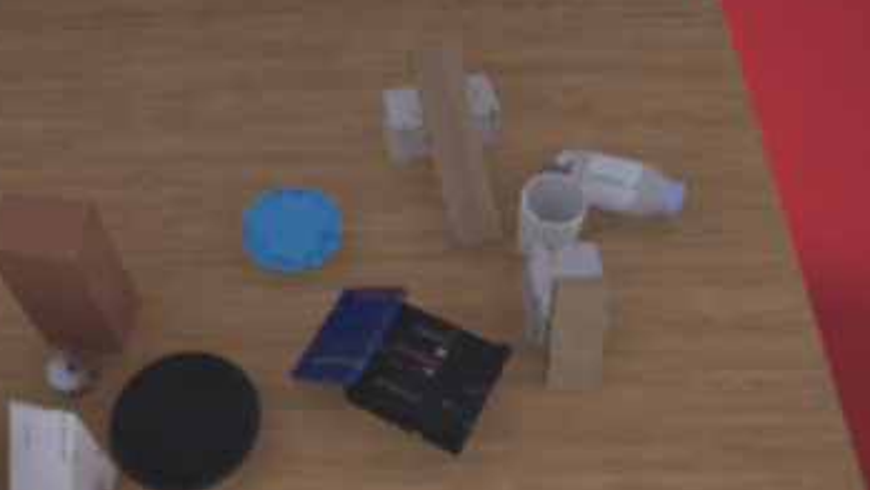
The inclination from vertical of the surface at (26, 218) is 90°.
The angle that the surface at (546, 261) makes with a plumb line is 89°.
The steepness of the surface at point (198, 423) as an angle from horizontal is 0°.
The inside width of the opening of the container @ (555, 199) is 0.052 meters.
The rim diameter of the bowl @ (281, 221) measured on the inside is 0.086 meters.
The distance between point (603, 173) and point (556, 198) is 0.048 meters.
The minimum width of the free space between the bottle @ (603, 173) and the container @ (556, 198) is 0.016 meters.
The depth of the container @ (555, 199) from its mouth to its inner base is 0.064 meters.
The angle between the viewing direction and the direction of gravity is 33°.
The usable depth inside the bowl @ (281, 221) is 0.019 meters.
